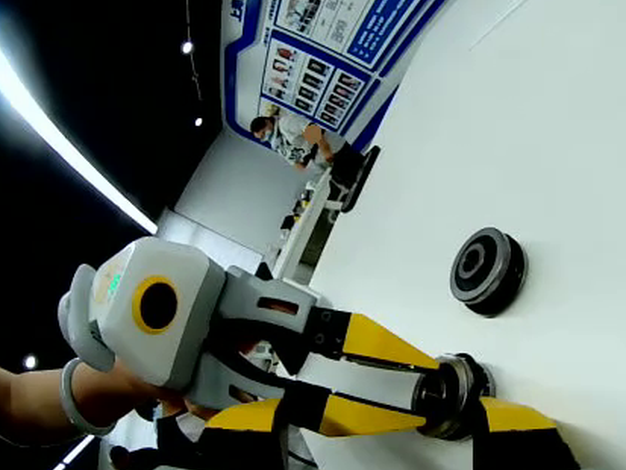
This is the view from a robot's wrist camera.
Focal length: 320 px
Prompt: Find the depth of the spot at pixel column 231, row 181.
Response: 447.1 centimetres

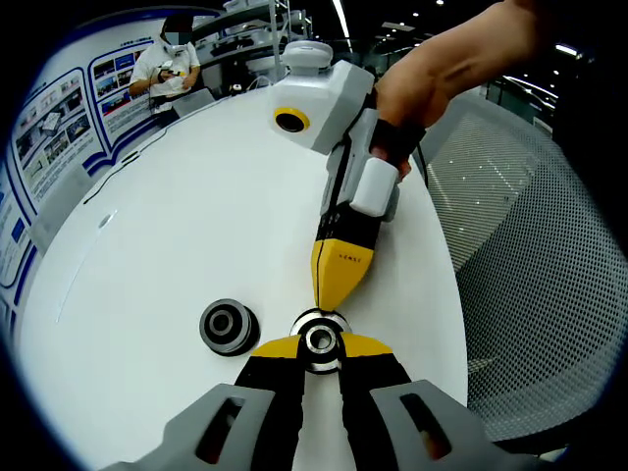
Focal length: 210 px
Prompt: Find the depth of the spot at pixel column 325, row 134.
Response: 13.0 centimetres

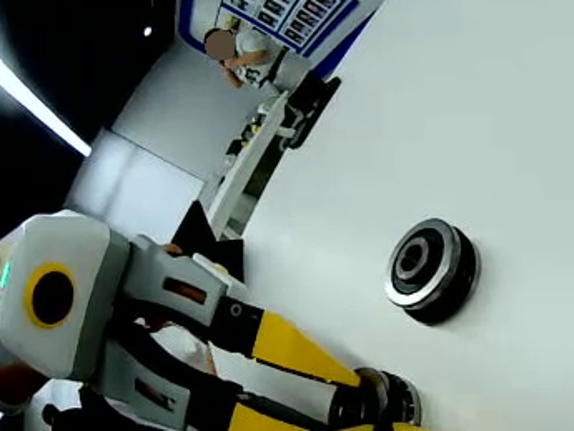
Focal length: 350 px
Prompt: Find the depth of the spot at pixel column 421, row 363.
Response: 13.1 centimetres

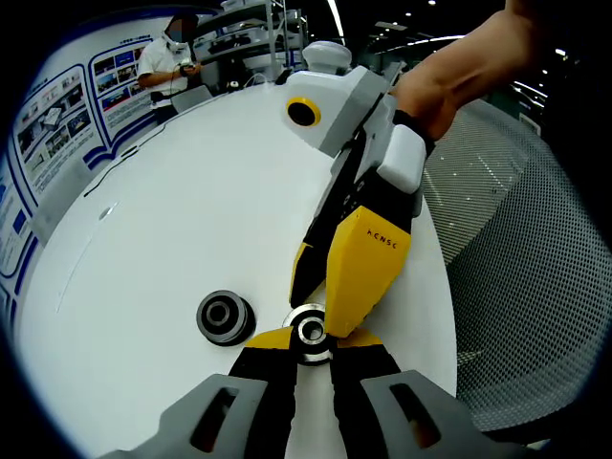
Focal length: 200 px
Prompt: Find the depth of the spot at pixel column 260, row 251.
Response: 19.0 centimetres

